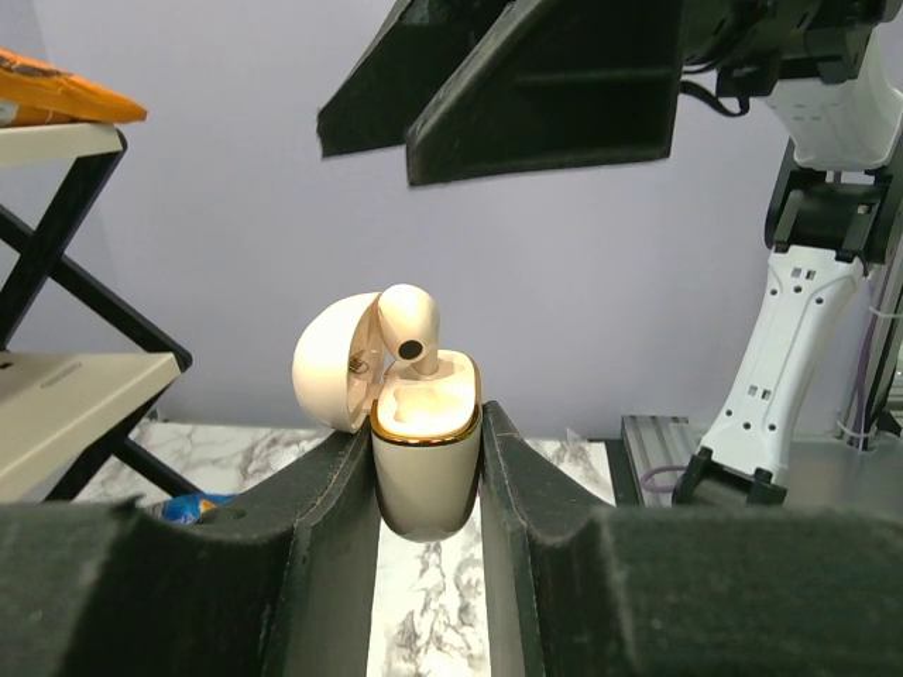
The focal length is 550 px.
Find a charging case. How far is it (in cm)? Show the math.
Position in the image: (425, 416)
Opposite edges: (331, 307), (473, 502)
Apparent size = sqrt((473 - 331)^2 + (502 - 307)^2) = 241 px
Actual size: about 5.1 cm
Depth = focal length * actual size / apparent size = 550 * 5.1 / 241 = 11.6 cm
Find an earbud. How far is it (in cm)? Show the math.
Position in the image: (405, 309)
Opposite edges: (408, 285), (408, 361)
Apparent size = 361 - 285 = 76 px
Actual size: about 1.8 cm
Depth = focal length * actual size / apparent size = 550 * 1.8 / 76 = 13.0 cm
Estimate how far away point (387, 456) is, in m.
0.107
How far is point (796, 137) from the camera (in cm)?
38.3
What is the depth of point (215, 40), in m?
0.661
